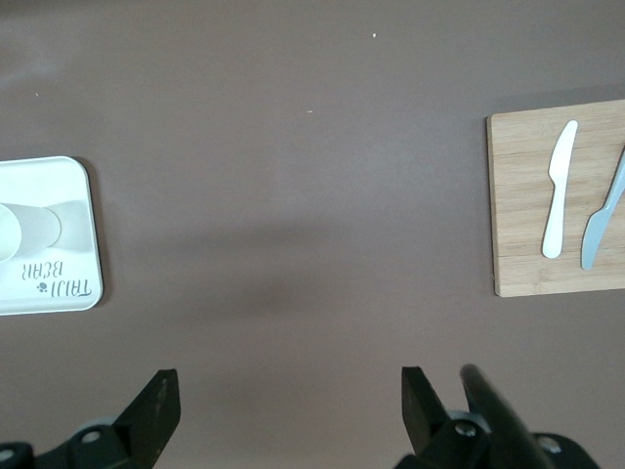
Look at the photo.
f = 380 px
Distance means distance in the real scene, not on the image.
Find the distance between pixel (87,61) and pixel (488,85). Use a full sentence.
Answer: The segment joining pixel (87,61) and pixel (488,85) has a length of 539 mm.
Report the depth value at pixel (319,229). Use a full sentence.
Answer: In camera coordinates, pixel (319,229) has a depth of 516 mm.
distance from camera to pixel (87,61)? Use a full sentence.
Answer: Seen from the camera, pixel (87,61) lies at a depth of 514 mm.
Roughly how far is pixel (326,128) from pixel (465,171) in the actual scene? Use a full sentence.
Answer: The estimated distance from pixel (465,171) to pixel (326,128) is 191 mm.
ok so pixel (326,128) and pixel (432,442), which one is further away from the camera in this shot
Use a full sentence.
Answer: Of pixel (326,128) and pixel (432,442), the more remote from the camera is pixel (326,128).
